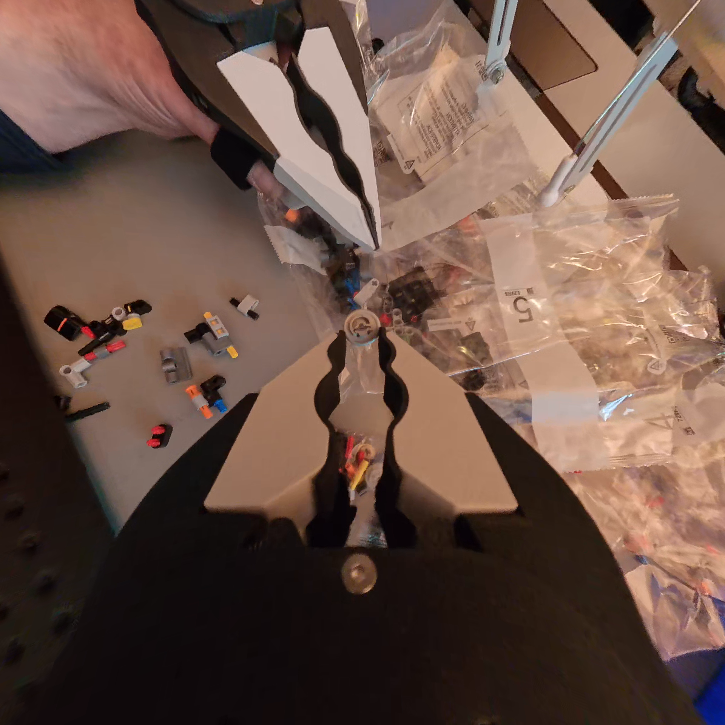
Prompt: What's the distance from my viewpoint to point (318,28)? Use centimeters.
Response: ~14.7 cm

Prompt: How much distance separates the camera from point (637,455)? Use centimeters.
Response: ~19.7 cm

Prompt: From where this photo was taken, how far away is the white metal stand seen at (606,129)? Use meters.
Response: ~0.210 m

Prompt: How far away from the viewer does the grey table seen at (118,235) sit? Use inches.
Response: ~9.3 in

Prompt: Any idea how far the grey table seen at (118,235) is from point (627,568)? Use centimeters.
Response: ~44.4 cm

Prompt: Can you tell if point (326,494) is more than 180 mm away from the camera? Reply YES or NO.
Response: NO

